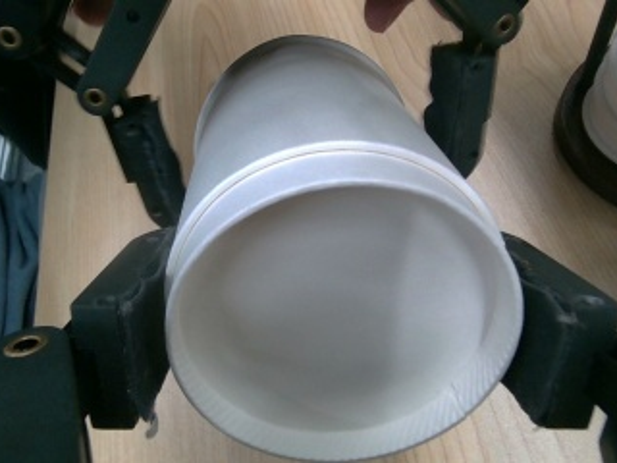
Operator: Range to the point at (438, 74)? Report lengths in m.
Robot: roughly 0.133 metres
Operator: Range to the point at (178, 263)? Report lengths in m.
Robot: roughly 0.068 metres
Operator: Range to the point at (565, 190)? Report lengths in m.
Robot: roughly 0.203 metres
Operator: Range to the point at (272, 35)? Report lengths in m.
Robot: roughly 0.288 metres
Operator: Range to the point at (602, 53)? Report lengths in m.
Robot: roughly 0.188 metres
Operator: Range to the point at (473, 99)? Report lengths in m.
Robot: roughly 0.123 metres
